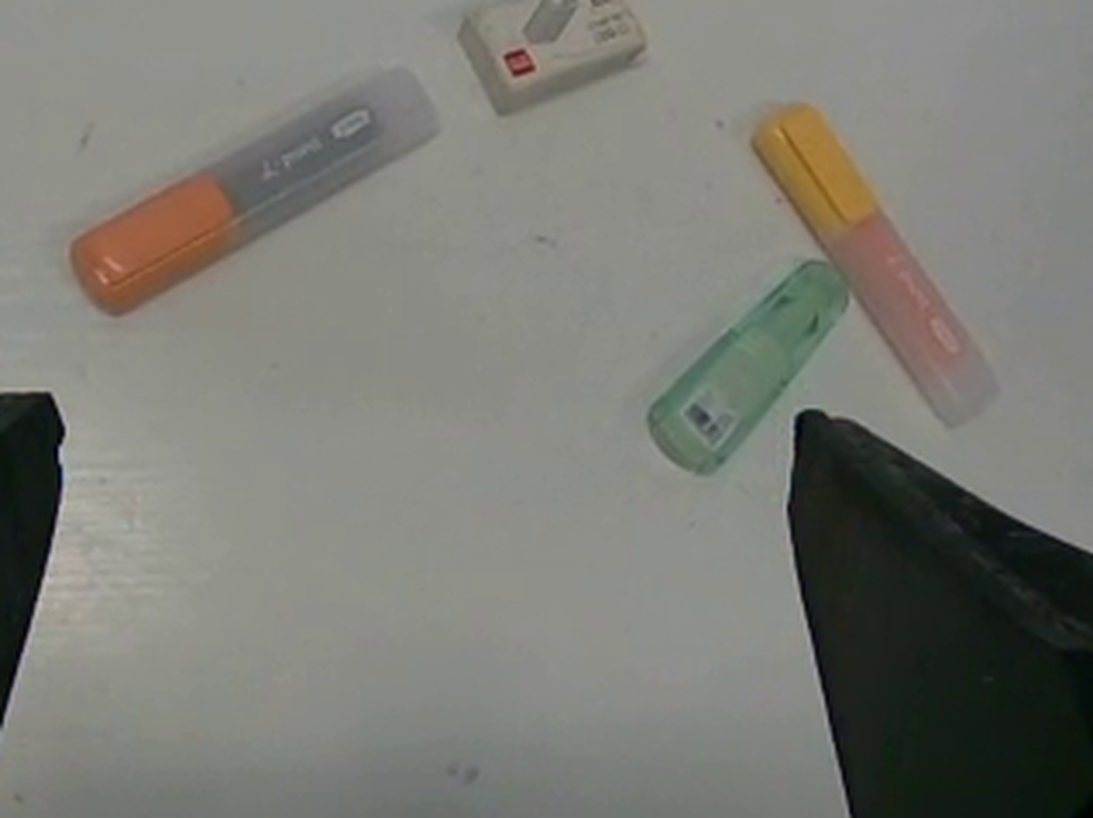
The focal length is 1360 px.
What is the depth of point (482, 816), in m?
0.373
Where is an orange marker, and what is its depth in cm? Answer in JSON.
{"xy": [249, 194], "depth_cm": 39.2}
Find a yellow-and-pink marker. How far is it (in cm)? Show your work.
Location: (867, 262)
Edges: (773, 110), (975, 413)
Apparent size = sqrt((975 - 773)**2 + (413 - 110)**2) = 364 px
Actual size ~ 12.0 cm
Depth = focal length * actual size / apparent size = 1360 * 12.0 / 364 = 44.8 cm
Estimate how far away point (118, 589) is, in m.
0.365
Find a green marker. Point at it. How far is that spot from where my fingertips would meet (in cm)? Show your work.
Where the fingertips would meet: at (416, 435), depth ~ 14.9 cm
Green marker: at (747, 369), depth ~ 41.9 cm
Ahead = object depth - fingertip depth = 41.9 - 14.9 = 27.0 cm
Right of the fingertips ~ 9.2 cm
Down from the fingertips ~ 1.0 cm
Total distance = sqrt(ahead**2 + right**2 + down**2) = sqrt(27.0**2 + 9.2**2 + 1.0**2) = 28.5 cm
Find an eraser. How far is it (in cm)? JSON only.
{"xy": [555, 39], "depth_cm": 43.0}
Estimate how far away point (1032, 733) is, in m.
0.085
